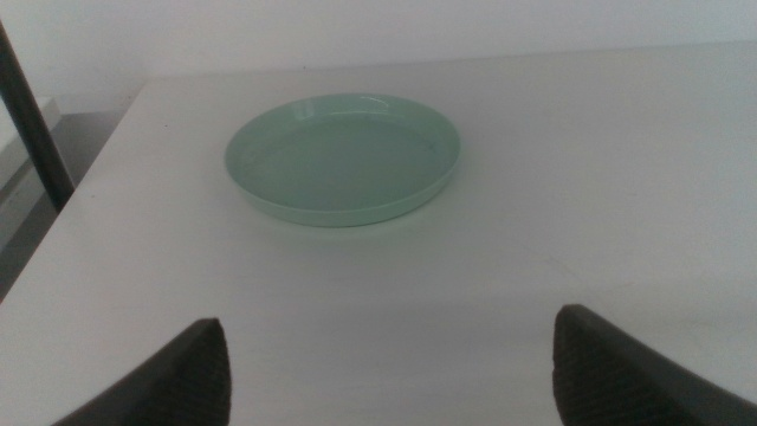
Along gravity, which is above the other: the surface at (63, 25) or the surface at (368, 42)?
surface at (63, 25)
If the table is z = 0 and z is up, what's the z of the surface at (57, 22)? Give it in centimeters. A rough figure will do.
7
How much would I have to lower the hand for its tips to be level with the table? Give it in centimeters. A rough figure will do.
13
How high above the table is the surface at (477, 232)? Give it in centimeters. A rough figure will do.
0
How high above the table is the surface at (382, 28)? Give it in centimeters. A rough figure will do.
4
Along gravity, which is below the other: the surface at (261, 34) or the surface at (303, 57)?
surface at (303, 57)
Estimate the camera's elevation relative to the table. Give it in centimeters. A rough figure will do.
22
